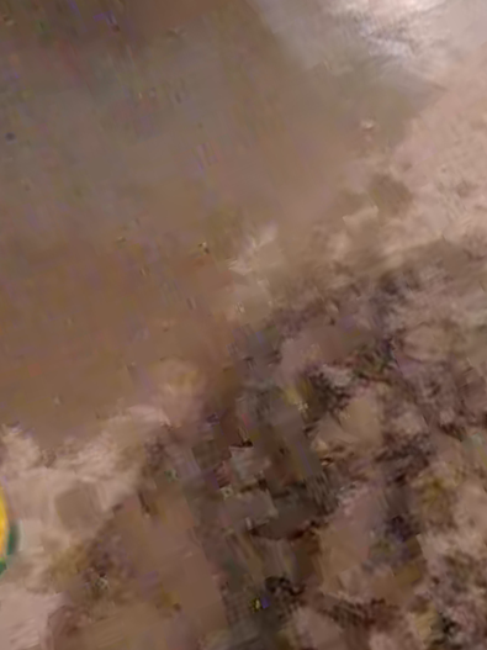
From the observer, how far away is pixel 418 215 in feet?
2.21

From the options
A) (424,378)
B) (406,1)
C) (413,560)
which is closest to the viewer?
(413,560)

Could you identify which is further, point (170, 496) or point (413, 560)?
point (170, 496)

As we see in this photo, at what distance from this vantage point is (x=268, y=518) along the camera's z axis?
1.806ft

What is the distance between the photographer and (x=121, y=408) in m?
0.63

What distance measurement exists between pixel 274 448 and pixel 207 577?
0.09 metres

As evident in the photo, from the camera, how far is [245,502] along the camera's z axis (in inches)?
22.18

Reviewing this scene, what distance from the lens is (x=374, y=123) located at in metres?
0.72

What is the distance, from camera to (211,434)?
59.2 cm

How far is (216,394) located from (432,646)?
0.22 meters

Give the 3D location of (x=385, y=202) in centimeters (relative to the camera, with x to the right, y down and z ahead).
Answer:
(11.7, -10.0, 68.1)

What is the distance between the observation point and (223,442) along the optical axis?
1.920ft

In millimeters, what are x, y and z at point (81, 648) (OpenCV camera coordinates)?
(-93, 188, 553)

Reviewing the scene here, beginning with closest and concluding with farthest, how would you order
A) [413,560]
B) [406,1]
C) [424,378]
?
[413,560] < [424,378] < [406,1]

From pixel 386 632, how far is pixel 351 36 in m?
0.53

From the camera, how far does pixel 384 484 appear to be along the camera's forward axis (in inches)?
20.20

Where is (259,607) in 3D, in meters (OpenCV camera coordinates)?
(0.011, 0.161, 0.526)

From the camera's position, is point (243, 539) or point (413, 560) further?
point (243, 539)

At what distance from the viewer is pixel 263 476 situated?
22.14 inches

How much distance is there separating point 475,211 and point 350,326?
18.9cm

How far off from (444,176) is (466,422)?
264mm

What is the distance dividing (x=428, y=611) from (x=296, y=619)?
7.9 centimetres

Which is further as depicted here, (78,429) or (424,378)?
(78,429)
